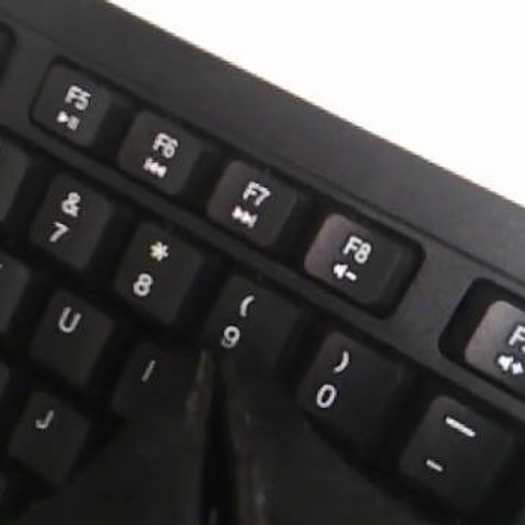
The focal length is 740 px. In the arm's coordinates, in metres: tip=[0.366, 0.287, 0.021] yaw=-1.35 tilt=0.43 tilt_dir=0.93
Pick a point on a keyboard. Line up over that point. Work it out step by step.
Keyboard: at (2, 194)
Where the gripper would land: (231, 422)
Offset right in the picture ≈ -0.046 m
Offset up in the picture ≈ 0.039 m
Picture right, in the arm's axes = (cos(yaw), sin(yaw)) = (cos(-1.35), sin(-1.35)) = (0.219, -0.976)
Picture up, in the arm's axes = (-sin(yaw), cos(yaw)) = (0.976, 0.219)
Move = offset right · picture right + offset up · picture up = -0.046 · (0.219, -0.976) + 0.039 · (0.976, 0.219) = (0.028, 0.053) m
New position = tip + move = (0.366, 0.287) + (0.028, 0.053) = (0.394, 0.340) m
Distance to move = √(0.028² + 0.053²) = 0.060 m
Lined up already (within 0.02 m)? 0.060 ≥ 0.02, so no
